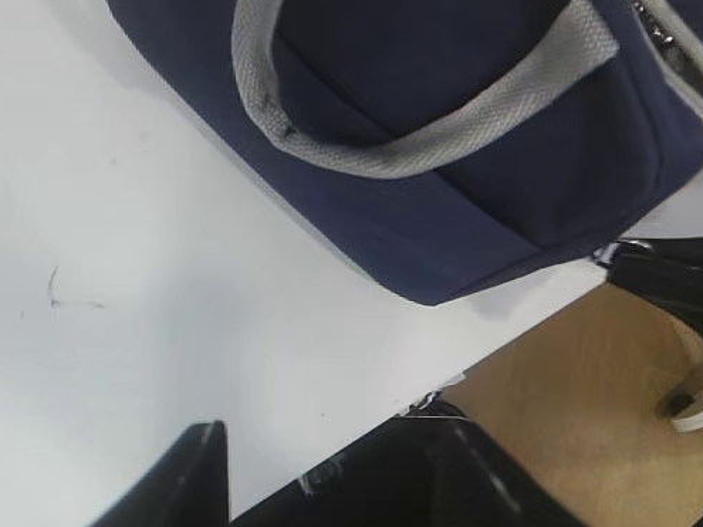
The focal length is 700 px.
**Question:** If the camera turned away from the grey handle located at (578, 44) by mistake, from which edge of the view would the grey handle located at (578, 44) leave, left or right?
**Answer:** right

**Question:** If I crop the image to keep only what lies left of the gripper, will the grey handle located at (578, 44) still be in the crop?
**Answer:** no

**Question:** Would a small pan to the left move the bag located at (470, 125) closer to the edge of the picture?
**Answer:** yes

